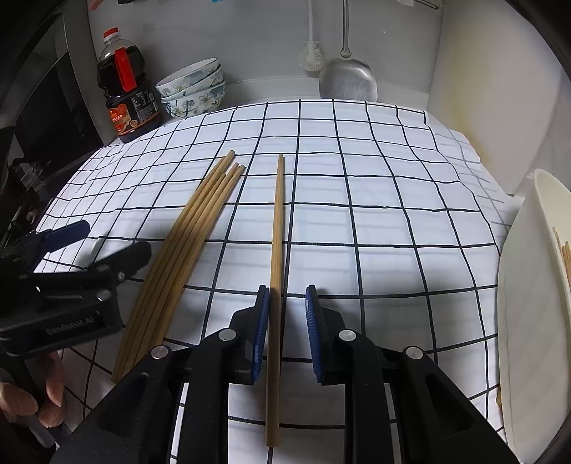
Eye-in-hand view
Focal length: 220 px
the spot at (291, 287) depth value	13.2 cm
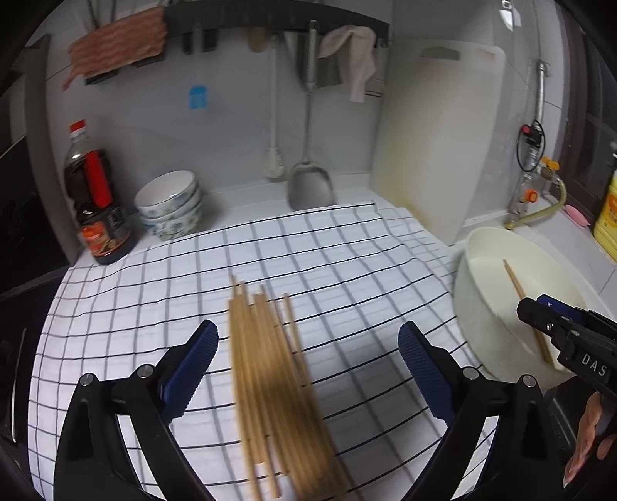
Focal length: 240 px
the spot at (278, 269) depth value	32.6 cm
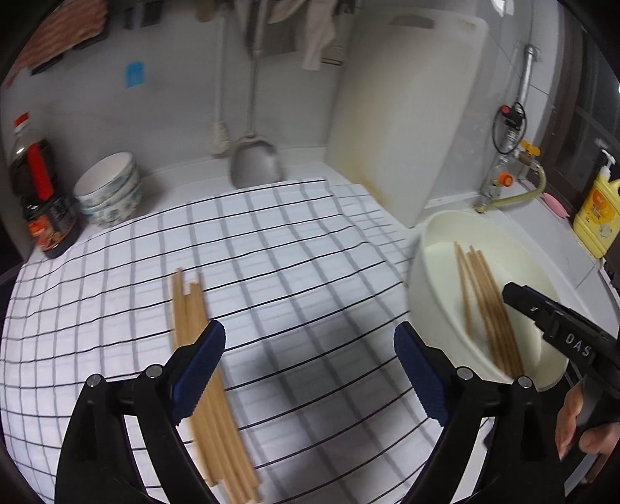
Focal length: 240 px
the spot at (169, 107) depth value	28.9 cm
